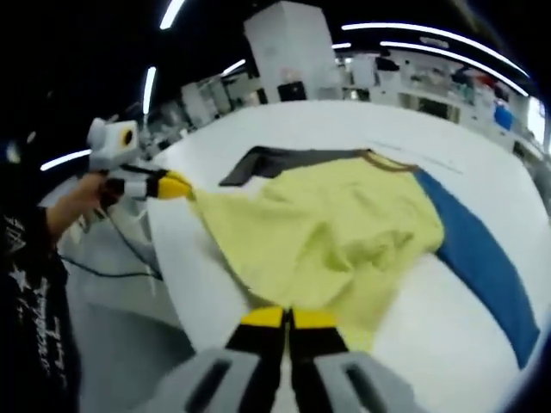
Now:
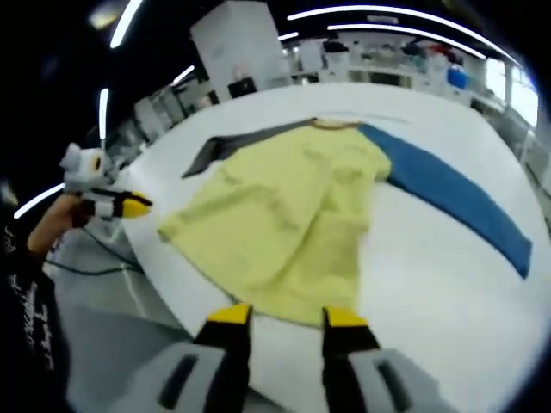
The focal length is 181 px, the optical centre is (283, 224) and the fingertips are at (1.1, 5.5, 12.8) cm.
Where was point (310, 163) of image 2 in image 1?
[359, 206]
